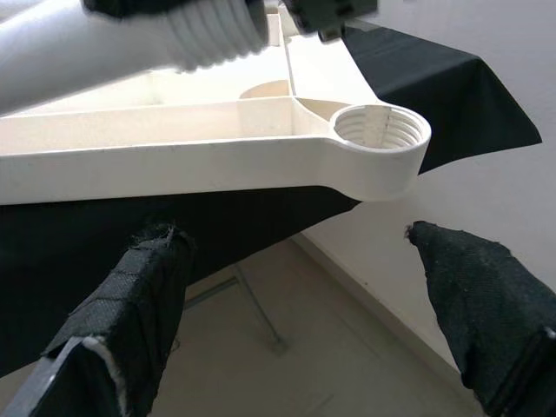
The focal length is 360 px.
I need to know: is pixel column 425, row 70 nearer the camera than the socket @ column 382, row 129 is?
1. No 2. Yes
1
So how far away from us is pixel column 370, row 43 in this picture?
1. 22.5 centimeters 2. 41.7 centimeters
2
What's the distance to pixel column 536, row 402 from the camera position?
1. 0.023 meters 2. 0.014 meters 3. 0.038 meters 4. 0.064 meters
4
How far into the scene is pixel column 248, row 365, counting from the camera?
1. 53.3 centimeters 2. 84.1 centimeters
2
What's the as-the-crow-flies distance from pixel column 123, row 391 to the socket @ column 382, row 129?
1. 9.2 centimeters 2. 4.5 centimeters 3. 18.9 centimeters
3
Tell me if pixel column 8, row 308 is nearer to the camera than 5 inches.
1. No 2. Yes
1
